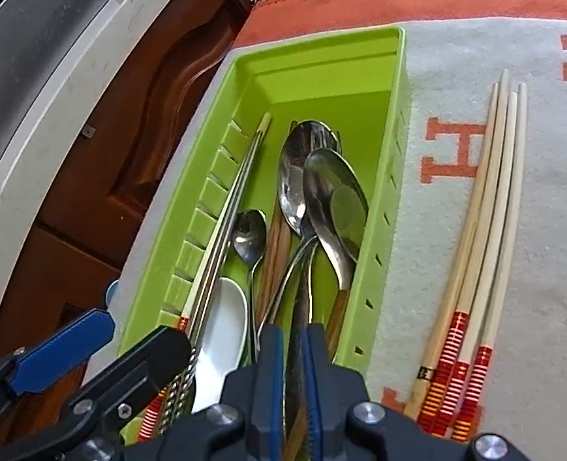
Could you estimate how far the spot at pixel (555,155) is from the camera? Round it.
17cm.
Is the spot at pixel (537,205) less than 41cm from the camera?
Yes.
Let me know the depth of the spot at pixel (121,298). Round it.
27cm.
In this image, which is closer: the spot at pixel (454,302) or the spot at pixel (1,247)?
The spot at pixel (454,302).
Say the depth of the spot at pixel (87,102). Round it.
30cm.
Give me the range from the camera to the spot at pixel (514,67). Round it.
20cm.
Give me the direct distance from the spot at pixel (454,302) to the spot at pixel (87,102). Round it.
31cm.
